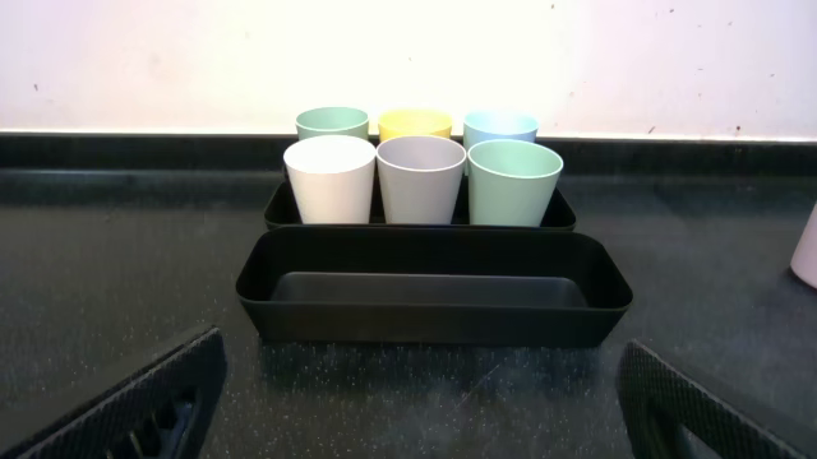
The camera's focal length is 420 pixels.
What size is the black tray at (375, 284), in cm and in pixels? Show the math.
Physical size: about 26.6 cm
Edge pixels: (238, 280), (629, 290)
Size in pixels = sqrt((629 - 238)^2 + (290 - 280)^2) = 391 px
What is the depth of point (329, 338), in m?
0.29
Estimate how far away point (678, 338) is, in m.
0.30
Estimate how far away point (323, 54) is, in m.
0.45
